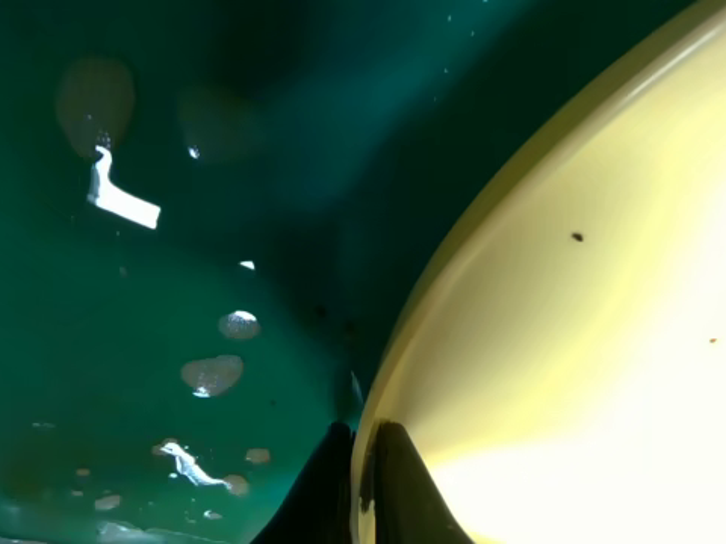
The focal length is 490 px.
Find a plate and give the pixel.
(636,302)

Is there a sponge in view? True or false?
False

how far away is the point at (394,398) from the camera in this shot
About 95 mm

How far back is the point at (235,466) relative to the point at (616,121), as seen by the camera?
About 35 mm

